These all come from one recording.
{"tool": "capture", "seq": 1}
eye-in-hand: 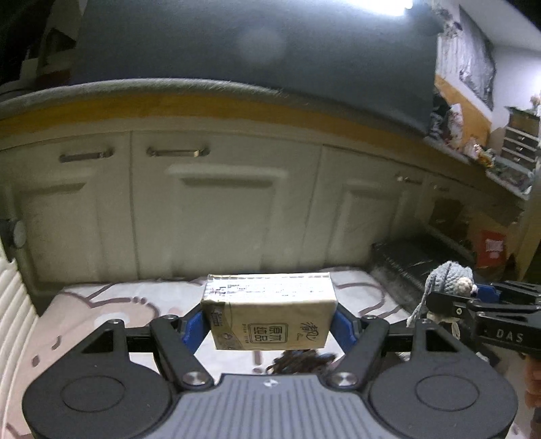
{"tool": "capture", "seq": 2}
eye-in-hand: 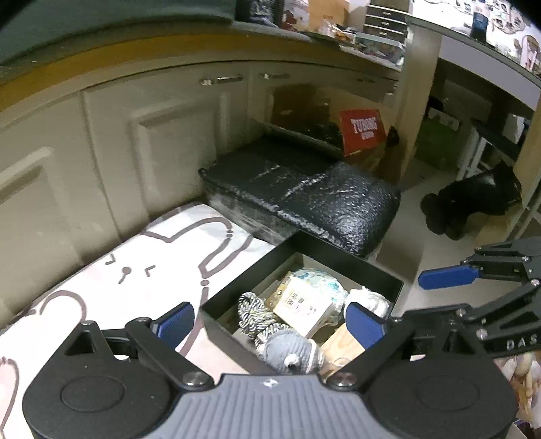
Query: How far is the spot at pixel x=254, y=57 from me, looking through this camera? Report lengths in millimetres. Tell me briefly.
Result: 427 mm, roughly.
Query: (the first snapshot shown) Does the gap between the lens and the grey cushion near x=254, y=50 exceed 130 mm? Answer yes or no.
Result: Yes
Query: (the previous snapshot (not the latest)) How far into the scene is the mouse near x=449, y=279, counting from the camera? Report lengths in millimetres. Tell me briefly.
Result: Close to 177 mm.
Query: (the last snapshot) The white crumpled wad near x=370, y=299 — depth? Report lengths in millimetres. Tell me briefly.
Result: Depth: 288 mm.
